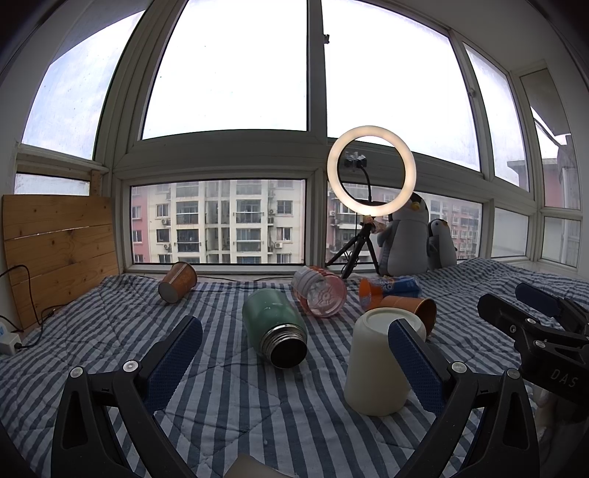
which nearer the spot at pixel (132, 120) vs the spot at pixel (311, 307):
the spot at pixel (311, 307)
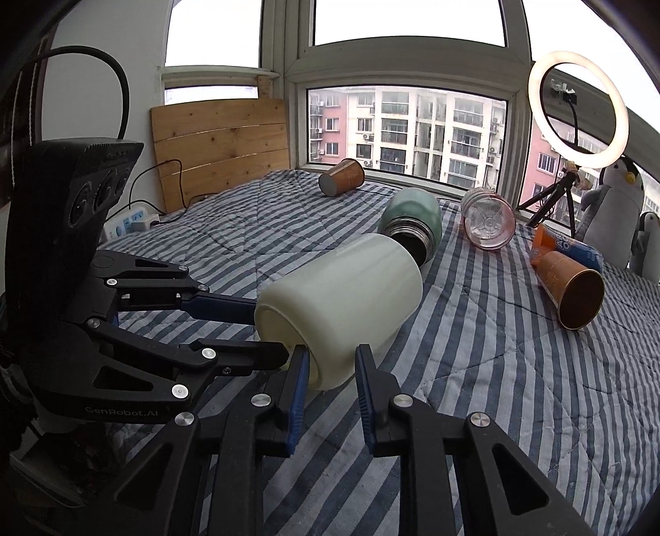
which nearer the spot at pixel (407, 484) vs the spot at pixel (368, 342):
the spot at pixel (407, 484)
